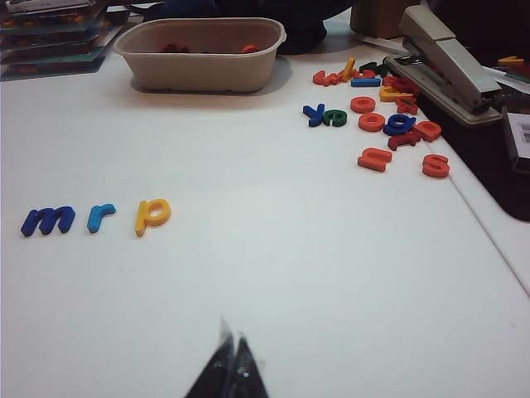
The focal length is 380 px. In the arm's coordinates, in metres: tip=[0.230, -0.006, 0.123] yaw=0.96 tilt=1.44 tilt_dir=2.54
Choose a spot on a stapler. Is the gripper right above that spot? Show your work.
Stapler: pixel (447, 63)
Going straight down, the gripper lands: below the image
Error right in the image ≈ 0.167 m
Error up in the image ≈ 0.307 m
Image right, in the arm's axes = (cos(yaw), sin(yaw)) = (cos(0.96), sin(0.96)) = (0.574, 0.819)
Image up, in the arm's axes = (-sin(yaw), cos(yaw)) = (-0.819, 0.574)
Move = error right * image right + error up * image up = 0.167 * (0.574, 0.819) + 0.307 * (-0.819, 0.574) = (-0.156, 0.313) m
Goal = tip + move = (0.230, -0.006) + (-0.156, 0.313) = (0.074, 0.307) m
Length of the move = sqrt((-0.156)^2 + 0.313^2) = 0.350 m
Lined up (within 0.02 m)? 0.350 >= 0.02, so no
